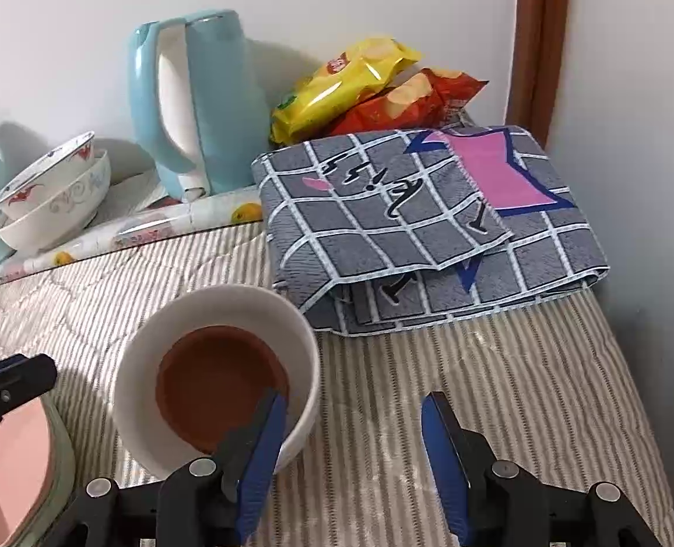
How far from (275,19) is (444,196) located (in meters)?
0.323

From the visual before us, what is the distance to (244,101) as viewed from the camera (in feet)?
1.077

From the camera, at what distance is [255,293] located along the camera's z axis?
0.208m

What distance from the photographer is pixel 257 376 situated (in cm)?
18.9

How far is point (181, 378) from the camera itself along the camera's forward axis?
17.5 centimetres

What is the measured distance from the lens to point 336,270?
20.9cm

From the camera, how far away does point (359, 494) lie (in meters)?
0.174

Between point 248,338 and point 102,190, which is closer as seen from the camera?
point 248,338

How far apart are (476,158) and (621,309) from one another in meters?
0.272

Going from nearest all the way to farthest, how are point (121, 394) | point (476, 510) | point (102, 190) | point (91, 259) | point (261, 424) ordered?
point (476, 510), point (261, 424), point (121, 394), point (91, 259), point (102, 190)

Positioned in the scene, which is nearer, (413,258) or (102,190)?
(413,258)

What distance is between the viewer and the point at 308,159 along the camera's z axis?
29.9cm

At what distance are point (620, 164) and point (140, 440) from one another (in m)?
0.502

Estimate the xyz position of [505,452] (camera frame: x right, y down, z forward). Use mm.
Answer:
(101, 106, 178)

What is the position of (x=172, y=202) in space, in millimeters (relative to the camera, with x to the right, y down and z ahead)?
(-196, -88, 393)

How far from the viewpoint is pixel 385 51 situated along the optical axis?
1.064 feet

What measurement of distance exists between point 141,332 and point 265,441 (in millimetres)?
149
